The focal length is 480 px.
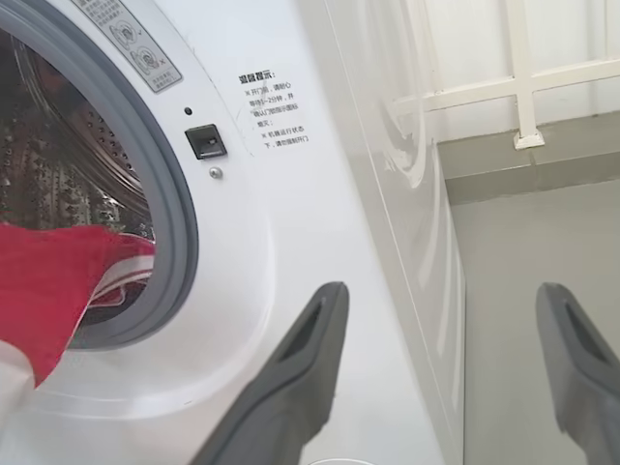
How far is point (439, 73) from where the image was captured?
1.169 m

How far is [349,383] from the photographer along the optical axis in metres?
0.417

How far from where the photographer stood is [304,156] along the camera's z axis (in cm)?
31.7

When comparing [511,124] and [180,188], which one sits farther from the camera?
[511,124]

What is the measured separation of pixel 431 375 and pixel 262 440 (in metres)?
0.412

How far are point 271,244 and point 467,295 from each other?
0.581 meters

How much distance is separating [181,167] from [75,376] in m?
0.286

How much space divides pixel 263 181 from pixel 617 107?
1.185 meters

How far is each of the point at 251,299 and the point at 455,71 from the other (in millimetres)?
965

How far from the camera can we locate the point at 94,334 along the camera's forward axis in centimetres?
49.4

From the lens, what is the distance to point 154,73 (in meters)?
0.340

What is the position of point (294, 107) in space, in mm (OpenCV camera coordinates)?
(-8, -75, 304)

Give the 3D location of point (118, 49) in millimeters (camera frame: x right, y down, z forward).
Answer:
(-117, -114, 339)

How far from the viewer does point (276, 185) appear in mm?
333

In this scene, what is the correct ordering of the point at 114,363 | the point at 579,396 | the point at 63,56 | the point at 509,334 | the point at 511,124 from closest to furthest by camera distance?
the point at 579,396
the point at 63,56
the point at 114,363
the point at 509,334
the point at 511,124

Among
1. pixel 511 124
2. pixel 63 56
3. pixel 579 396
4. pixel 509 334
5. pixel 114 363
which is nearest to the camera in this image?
pixel 579 396

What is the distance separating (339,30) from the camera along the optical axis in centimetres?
32.3

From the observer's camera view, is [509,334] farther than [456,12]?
No

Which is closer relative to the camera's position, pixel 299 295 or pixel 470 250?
pixel 299 295

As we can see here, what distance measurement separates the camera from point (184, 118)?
1.151 ft

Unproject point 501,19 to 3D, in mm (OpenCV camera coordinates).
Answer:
(441, -503, 1067)

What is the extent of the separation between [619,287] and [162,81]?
737mm

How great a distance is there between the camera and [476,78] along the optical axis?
1.150 m
